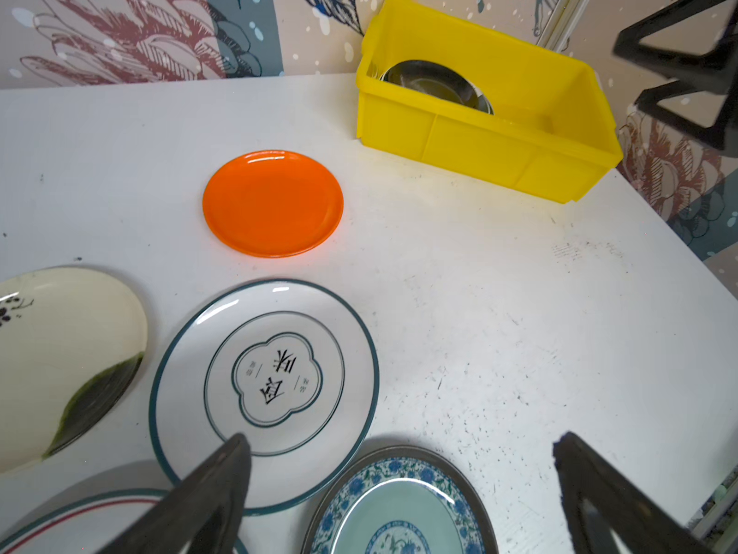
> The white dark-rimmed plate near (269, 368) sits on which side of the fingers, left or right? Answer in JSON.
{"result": "left"}
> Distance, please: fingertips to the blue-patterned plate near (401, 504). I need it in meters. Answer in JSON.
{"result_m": 0.209}
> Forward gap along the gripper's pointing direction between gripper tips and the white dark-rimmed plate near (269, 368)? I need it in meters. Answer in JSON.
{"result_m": 0.155}
